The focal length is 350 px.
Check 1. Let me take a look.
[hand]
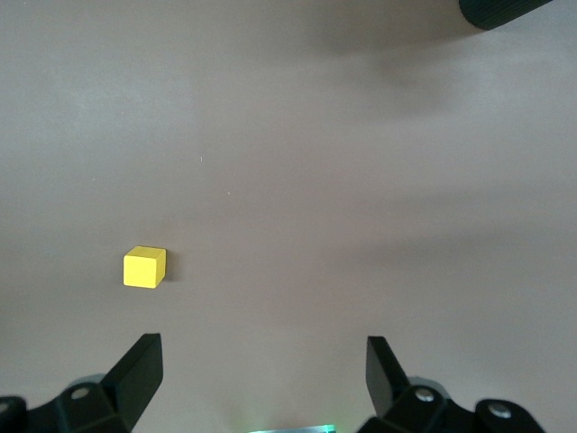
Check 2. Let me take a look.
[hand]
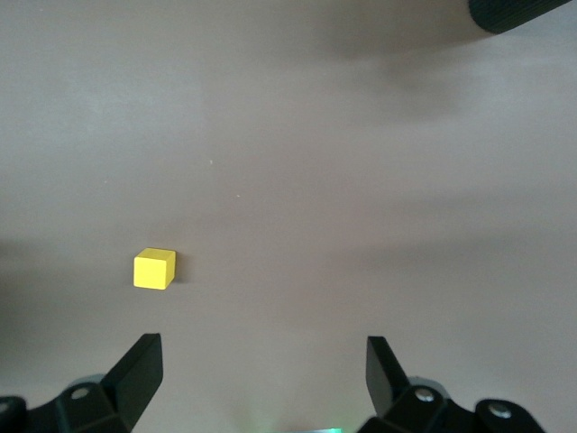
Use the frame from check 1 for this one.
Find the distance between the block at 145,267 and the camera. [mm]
532 millimetres
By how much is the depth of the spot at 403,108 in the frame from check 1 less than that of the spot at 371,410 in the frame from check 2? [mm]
129 millimetres
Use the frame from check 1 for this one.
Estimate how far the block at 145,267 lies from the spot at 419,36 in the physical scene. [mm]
536 millimetres
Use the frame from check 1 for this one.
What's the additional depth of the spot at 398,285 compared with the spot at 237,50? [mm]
97 millimetres
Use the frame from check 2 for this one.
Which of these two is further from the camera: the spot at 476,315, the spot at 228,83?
the spot at 476,315
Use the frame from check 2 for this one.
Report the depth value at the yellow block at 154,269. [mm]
538 millimetres
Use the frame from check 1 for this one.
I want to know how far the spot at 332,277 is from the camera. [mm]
598 millimetres
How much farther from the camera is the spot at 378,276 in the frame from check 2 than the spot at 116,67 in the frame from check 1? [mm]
89 millimetres
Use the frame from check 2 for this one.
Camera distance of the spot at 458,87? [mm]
526 millimetres
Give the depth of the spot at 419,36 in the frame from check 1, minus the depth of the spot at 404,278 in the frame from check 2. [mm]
-89 millimetres
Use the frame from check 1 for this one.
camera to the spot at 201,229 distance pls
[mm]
571 millimetres
